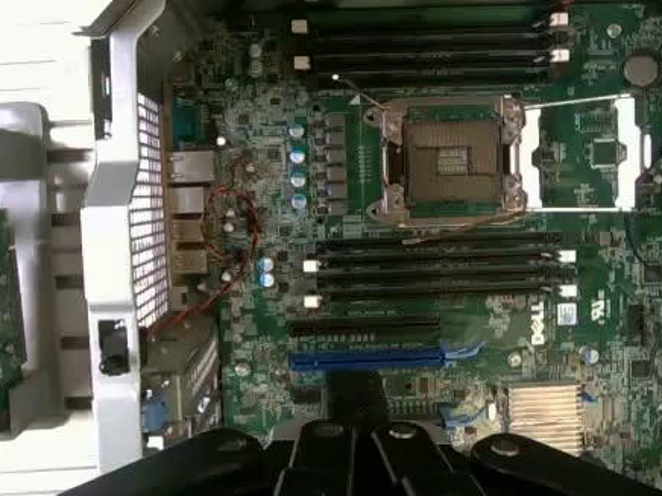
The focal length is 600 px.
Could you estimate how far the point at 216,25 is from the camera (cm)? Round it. It's 35 cm away.
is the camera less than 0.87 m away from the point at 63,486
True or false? true
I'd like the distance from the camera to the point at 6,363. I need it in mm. It's 340 mm away.
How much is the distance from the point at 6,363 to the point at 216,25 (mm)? About 233 mm apart.
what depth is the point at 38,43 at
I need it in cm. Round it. 37 cm.
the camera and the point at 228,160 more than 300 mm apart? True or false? true
